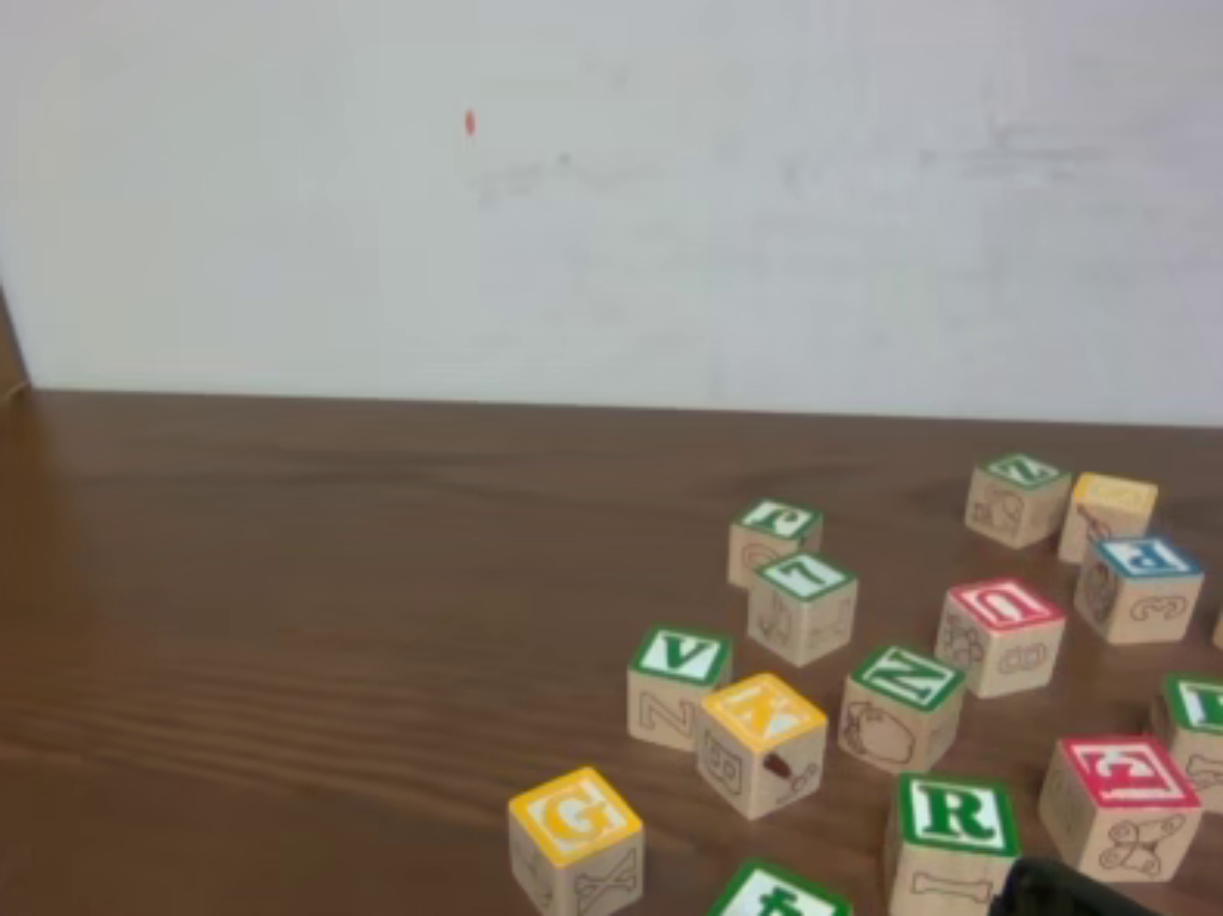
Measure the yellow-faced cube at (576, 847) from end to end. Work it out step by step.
True size: about 4.3 cm
Opposite edges: (544, 782), (611, 915)
Apparent size = sqrt((611 - 544)^2 + (915 - 782)^2) = 149 px
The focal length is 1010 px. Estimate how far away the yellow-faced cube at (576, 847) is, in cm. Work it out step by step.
Depth = focal length * true size / apparent size = 1010 * 4.3 / 149 = 29.1 cm
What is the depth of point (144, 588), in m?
0.482
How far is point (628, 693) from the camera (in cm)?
35.7
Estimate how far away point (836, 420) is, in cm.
58.3
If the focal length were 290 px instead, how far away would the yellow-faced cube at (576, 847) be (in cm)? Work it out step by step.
Depth = focal length * true size / apparent size = 290 * 4.3 / 149 = 8.4 cm
